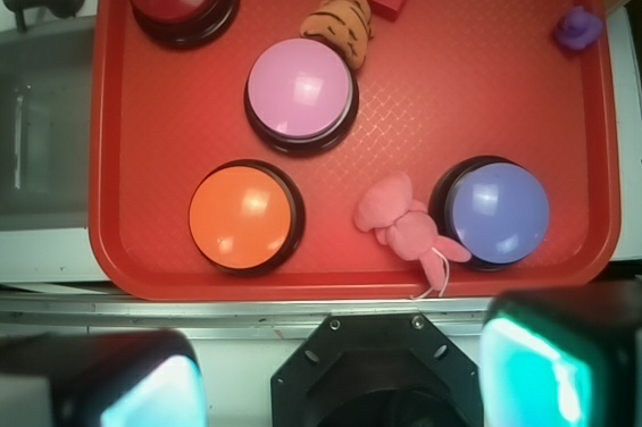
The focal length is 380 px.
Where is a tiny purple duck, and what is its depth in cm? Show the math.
Location: (578, 26)
Edge pixels: (562, 46), (593, 15)
Size in the image = √((593 − 562)² + (46 − 15)²) = 44 px
True size ≈ 3.3 cm
Distance = focal length × true size ÷ size in the image = 380 × 3.3 ÷ 44 = 28.5 cm
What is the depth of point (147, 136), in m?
0.292
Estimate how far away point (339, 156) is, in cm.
29.5
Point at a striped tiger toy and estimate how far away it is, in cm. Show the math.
Location: (341, 22)
Edge pixels: (320, 4), (369, 37)
Size in the image = √((369 − 320)² + (37 − 4)²) = 59 px
True size ≈ 4.4 cm
Distance = focal length × true size ÷ size in the image = 380 × 4.4 ÷ 59 = 28.3 cm
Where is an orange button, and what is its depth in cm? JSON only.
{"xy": [242, 217], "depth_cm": 25.3}
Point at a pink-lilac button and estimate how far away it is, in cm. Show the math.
Location: (300, 89)
Edge pixels: (258, 58), (340, 124)
Size in the image = √((340 − 258)² + (124 − 58)²) = 105 px
True size ≈ 7.5 cm
Distance = focal length × true size ÷ size in the image = 380 × 7.5 ÷ 105 = 27.1 cm
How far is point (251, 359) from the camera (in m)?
0.285
